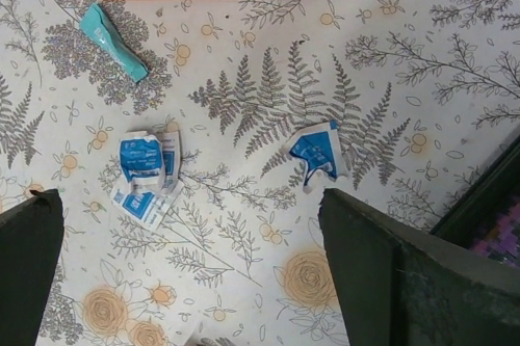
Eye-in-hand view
- If the image is cropped to the columns between its left edge and the torn blue packet at column 313, row 144's center, is the teal packet at column 96, row 25's center inside the crop?
- Yes.
- Is it untrue that the torn blue packet at column 313, row 144 is not right of the teal packet at column 96, row 25?
- Yes.
